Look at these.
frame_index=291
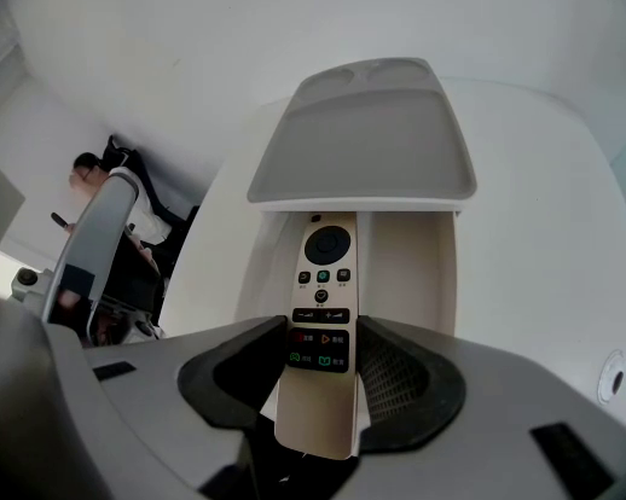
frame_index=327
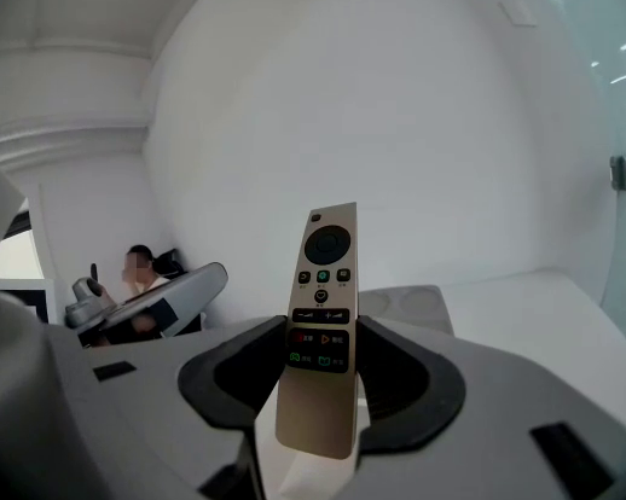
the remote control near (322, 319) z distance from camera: 11 cm.
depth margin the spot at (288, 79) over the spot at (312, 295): 31 cm.
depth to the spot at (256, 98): 49 cm.
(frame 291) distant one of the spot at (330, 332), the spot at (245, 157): The spot at (245, 157).
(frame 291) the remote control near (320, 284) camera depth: 11 cm.
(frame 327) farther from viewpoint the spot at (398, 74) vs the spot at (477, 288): The spot at (477, 288).
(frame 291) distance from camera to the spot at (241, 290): 25 cm.
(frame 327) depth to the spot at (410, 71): 28 cm.
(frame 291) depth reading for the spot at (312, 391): 9 cm.
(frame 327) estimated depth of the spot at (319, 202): 53 cm.
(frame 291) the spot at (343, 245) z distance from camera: 11 cm.
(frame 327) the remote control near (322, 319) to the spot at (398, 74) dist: 54 cm.
